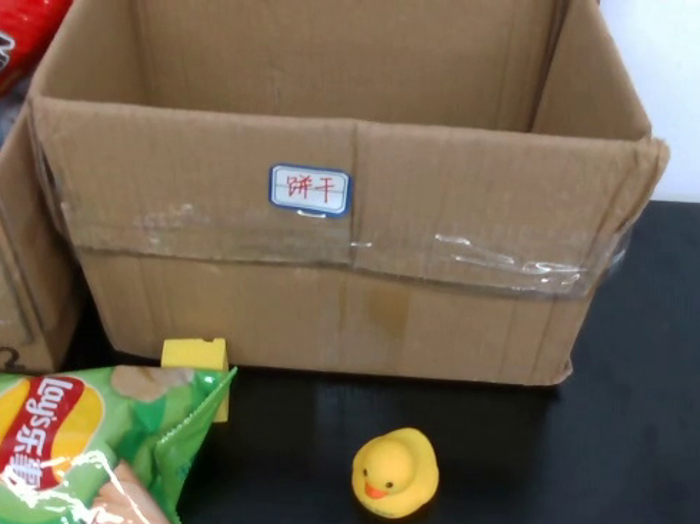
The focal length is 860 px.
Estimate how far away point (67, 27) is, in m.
0.44
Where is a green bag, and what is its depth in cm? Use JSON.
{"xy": [49, 477], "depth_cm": 40.8}
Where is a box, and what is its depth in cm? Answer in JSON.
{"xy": [363, 186], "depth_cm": 40.7}
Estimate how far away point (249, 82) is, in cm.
57.8
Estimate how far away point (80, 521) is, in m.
0.41
